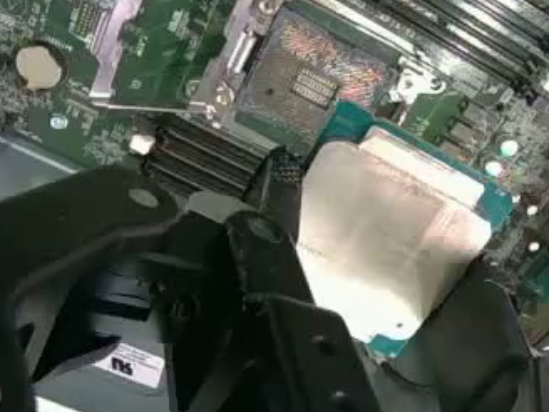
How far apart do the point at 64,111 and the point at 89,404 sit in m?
0.156

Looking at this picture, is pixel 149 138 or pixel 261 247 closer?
pixel 261 247

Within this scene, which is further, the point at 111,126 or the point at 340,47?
the point at 111,126

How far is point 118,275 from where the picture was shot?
0.334 feet

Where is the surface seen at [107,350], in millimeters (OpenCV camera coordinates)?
(-26, 22, 104)

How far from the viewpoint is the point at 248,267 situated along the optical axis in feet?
0.328

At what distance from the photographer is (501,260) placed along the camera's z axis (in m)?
0.345

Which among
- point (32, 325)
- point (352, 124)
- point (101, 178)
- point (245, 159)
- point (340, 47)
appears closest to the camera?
point (32, 325)

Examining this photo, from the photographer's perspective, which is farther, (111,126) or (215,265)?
(111,126)

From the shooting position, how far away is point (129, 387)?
24.8 centimetres

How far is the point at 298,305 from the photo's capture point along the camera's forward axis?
91 millimetres

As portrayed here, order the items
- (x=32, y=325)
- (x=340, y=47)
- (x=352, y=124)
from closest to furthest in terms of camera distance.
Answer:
(x=32, y=325) → (x=352, y=124) → (x=340, y=47)

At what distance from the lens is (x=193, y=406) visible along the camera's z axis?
10.0 centimetres

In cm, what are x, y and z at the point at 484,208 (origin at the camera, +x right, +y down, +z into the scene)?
(4.5, 0.0, 14.0)

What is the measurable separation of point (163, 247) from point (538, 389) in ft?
0.215

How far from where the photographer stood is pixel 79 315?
101 mm

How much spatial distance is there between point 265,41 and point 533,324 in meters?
0.195

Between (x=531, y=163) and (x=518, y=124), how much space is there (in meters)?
0.022

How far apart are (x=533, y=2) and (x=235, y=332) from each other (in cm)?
23.9

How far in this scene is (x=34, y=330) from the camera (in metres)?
0.085

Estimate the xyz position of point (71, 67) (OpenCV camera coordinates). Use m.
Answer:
(-0.091, -0.062, 0.317)

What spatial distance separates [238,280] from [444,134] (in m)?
0.236

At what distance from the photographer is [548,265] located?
0.337 meters
